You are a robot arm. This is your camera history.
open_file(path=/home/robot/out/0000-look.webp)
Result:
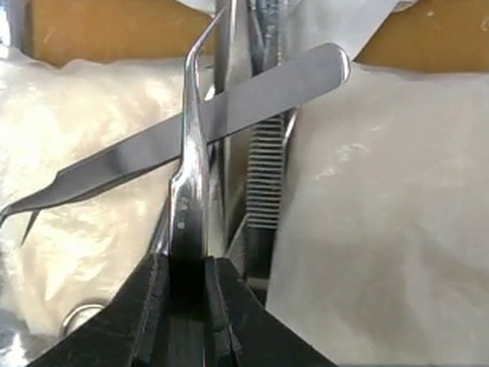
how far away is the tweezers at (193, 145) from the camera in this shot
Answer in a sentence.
Looking through the camera, the tweezers at (193, 145) are about 13.8 cm away.

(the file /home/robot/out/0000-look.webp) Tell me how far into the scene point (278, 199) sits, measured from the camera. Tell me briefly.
The depth of point (278, 199) is 19.2 cm.

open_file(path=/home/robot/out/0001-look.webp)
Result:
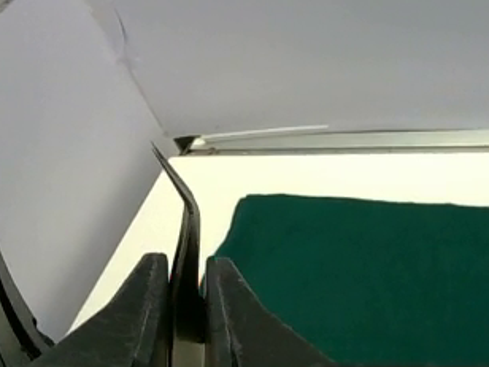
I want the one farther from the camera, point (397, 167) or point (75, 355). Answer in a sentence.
Looking at point (397, 167) and point (75, 355), the one further back is point (397, 167).

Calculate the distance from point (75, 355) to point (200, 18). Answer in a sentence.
The segment joining point (75, 355) and point (200, 18) has a length of 58.8 cm.

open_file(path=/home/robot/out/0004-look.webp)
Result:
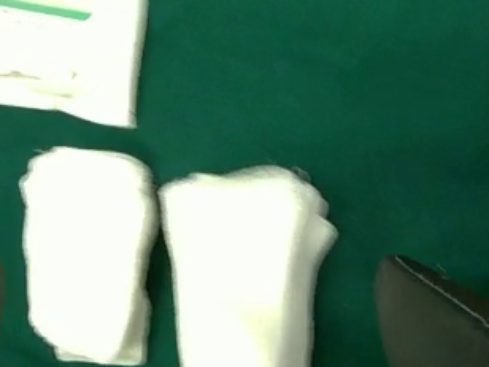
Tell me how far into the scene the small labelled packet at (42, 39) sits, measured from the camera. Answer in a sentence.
Seen from the camera, the small labelled packet at (42, 39) lies at a depth of 26.3 cm.

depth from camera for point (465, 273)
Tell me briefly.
The camera is separated from point (465, 273) by 17.5 cm.

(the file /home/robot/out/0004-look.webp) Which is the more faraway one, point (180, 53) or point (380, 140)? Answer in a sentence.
In terms of distance to the camera, between point (180, 53) and point (380, 140) the larger belongs to point (180, 53).

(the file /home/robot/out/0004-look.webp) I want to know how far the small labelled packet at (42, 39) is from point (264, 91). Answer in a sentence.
The distance from the small labelled packet at (42, 39) to point (264, 91) is 11.3 cm.

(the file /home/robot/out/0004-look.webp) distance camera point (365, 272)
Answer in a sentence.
By my estimate, point (365, 272) is 19.0 cm from the camera.

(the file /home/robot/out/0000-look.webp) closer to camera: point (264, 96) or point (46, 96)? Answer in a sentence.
Between point (264, 96) and point (46, 96), the lens is nearest to point (264, 96).

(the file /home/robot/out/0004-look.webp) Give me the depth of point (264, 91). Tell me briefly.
The image puts point (264, 91) at a depth of 20.8 cm.

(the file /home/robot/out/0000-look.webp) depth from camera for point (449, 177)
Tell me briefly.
The range from the camera to point (449, 177) is 17.5 cm.

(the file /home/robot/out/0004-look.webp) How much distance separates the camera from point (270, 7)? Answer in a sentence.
From where the picture was taken, point (270, 7) is about 20.6 cm away.

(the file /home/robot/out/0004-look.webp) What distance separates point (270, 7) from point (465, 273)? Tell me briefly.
The straight-line distance between point (270, 7) and point (465, 273) is 10.2 cm.

